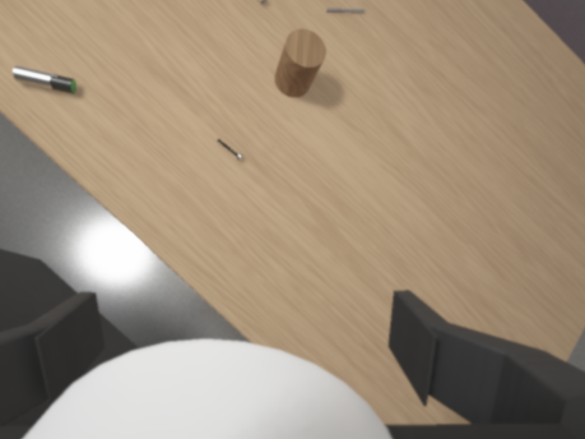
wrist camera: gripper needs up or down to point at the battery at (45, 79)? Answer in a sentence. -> In the camera picture, the jaws need to travel toward the battery at (45, 79) by going up.
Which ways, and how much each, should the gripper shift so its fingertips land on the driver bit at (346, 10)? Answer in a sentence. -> In the end effector's own frame, reaching the driver bit at (346, 10) takes a move of 4.0 inches to the right, 9.0 inches up and 14.4 inches forward.
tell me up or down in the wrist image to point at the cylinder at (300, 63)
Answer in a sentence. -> For the fingers to point right at the cylinder at (300, 63), the wrist-cam view says move up.
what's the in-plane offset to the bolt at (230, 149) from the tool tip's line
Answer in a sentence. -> In the wrist camera view, aligning the jaws with the bolt at (230, 149) takes a move of 1.3 inches to the left and 2.5 inches up.
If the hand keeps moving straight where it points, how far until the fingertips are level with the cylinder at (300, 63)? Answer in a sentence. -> The approach depth from the fingertips to the cylinder at (300, 63) is about 10.1 inches.
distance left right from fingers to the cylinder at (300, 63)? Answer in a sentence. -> The left/right displacement of the cylinder at (300, 63) relative to the tool tip is 1.5 inches to the right.
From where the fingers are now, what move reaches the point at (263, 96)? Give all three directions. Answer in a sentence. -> From the current fingertip position, the point at (263, 96) is reached by moving 0.0 inches to the right, 4.7 inches up and 11.6 inches forward.
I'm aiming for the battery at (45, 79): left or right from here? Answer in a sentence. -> Horizontally, the battery at (45, 79) is offset from the gripper to the left.
